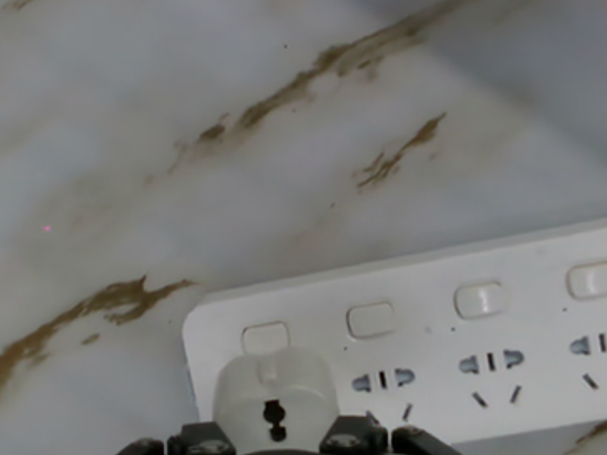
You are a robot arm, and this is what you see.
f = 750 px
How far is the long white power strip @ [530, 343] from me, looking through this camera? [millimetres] 283
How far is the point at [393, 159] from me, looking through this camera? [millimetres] 316
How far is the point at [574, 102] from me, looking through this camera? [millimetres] 311
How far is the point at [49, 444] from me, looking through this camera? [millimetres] 336
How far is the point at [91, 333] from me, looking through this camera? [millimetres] 330
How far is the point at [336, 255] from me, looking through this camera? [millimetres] 322
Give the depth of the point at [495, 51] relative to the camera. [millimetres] 310
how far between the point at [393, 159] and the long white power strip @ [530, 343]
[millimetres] 92
